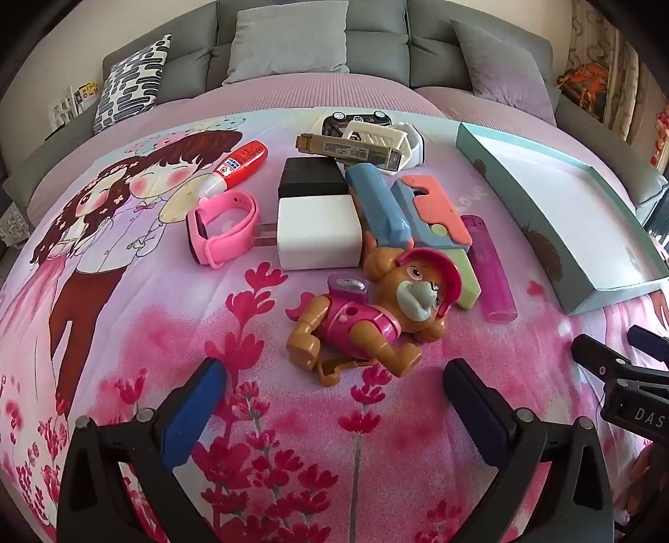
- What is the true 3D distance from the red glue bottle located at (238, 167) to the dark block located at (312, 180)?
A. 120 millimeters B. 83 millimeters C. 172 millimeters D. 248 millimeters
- B
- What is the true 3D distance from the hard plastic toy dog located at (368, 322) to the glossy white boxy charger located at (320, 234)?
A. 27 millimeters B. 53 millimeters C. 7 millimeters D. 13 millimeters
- B
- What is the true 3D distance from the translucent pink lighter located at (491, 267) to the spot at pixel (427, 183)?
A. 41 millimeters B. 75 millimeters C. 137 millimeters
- B
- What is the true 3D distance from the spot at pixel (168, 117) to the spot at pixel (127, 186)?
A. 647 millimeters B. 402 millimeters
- B
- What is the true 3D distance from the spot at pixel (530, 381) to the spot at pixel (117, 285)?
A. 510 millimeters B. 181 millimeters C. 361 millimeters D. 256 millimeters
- D
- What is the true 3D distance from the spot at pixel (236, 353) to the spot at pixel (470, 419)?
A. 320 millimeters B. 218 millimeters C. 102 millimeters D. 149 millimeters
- C
